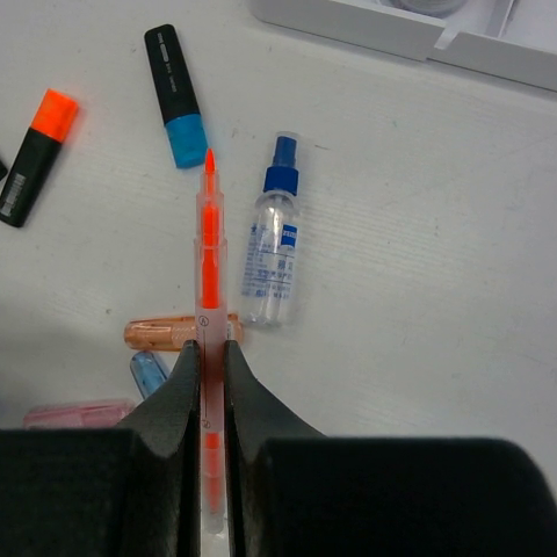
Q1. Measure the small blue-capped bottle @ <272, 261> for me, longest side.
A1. Around 5.0 in.

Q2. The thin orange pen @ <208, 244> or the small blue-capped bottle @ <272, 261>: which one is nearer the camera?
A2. The thin orange pen.

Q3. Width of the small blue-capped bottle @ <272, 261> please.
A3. Around 1.3 in.

